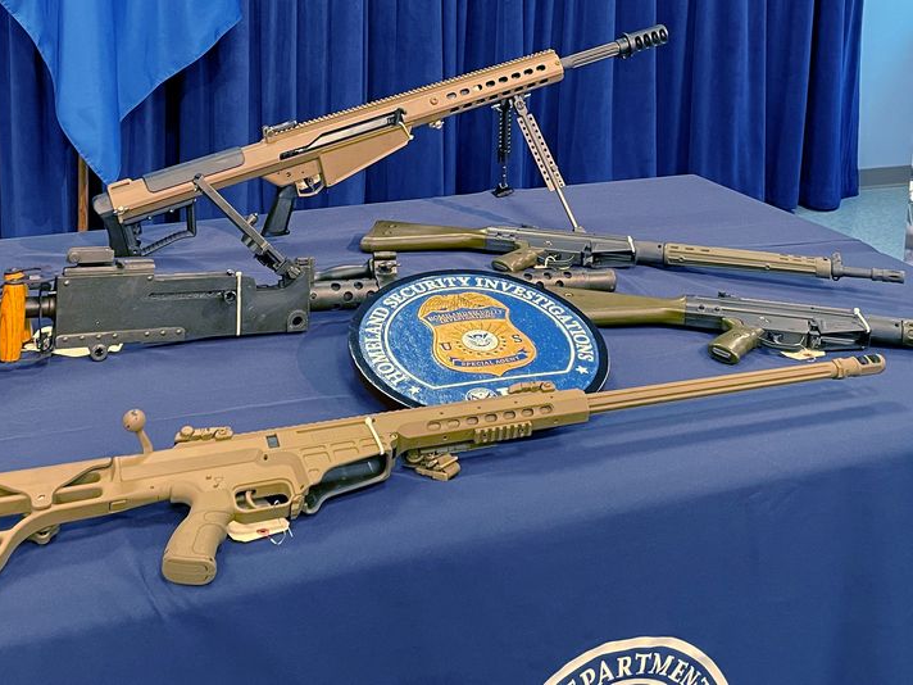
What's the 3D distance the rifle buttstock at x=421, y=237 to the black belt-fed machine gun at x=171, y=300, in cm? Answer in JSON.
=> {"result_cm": 65.5}
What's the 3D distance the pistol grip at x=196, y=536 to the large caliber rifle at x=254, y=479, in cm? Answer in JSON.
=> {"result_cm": 12.8}
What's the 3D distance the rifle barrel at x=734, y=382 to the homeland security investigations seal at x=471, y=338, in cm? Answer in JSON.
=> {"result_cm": 43.0}
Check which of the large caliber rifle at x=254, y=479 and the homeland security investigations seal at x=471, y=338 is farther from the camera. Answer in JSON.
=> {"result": "homeland security investigations seal"}
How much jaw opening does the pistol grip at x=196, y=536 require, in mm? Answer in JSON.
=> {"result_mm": 59}
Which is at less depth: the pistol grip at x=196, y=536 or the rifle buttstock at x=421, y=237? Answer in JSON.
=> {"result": "pistol grip"}
